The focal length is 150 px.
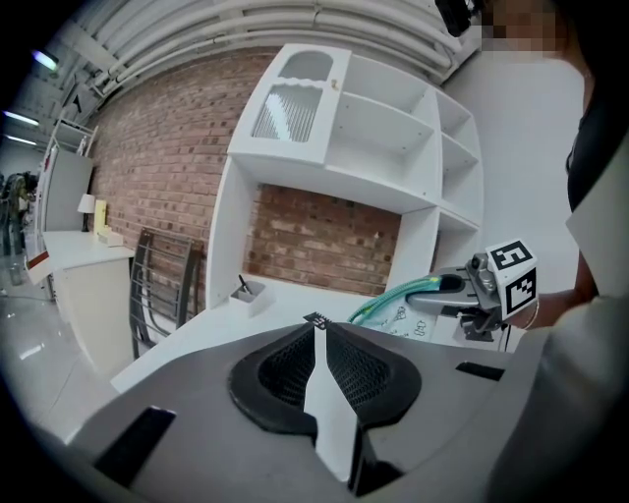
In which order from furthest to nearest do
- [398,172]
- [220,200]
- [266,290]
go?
[398,172], [266,290], [220,200]

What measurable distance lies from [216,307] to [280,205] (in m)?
0.52

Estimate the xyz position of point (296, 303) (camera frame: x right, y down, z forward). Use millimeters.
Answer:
(-100, 228, 623)

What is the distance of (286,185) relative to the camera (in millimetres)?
610

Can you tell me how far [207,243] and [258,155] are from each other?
581 millimetres

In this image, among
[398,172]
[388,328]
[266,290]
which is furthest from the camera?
[398,172]

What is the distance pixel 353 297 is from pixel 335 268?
0.545 ft

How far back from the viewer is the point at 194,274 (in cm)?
66.5

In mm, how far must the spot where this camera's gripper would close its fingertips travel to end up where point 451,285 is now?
222

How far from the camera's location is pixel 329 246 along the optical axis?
0.73 m

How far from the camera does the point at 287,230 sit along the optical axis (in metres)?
0.71

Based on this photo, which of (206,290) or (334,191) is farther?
(334,191)

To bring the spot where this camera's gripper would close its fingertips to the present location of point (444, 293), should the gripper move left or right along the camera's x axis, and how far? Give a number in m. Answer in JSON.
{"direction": "right", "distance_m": 0.176}

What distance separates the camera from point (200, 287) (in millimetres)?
703

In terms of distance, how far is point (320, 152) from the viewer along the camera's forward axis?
14.71 inches

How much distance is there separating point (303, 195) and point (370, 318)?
2.094 feet

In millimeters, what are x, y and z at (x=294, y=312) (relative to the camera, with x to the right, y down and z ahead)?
(-97, 241, 546)

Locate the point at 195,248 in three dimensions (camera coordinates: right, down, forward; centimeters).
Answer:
(-63.3, -1.4, 63.0)

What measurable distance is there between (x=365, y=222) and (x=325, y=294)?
0.41 metres

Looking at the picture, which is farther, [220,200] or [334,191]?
[334,191]

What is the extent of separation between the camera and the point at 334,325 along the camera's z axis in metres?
0.10

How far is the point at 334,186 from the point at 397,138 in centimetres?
40.1

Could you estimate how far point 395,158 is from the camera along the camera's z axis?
640 millimetres

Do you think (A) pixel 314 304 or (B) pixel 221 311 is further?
(A) pixel 314 304

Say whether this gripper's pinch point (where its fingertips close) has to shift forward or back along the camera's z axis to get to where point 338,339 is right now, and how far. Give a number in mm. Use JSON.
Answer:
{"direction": "back", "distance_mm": 20}

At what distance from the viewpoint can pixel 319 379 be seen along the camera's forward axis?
9.87 inches

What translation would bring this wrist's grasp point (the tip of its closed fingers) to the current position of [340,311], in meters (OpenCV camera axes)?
(0.084, 0.214, 0.508)
